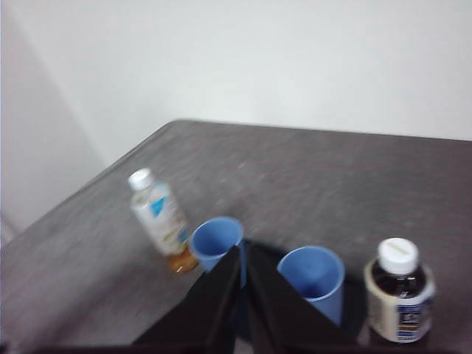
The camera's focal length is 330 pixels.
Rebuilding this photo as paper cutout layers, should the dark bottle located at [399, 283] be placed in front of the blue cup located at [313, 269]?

yes

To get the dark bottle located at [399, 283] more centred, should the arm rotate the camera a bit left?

no

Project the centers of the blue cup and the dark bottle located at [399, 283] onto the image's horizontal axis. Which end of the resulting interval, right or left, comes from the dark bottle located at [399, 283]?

right

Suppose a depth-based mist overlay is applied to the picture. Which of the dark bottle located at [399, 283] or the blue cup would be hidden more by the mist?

the blue cup

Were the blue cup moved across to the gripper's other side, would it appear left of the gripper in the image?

yes

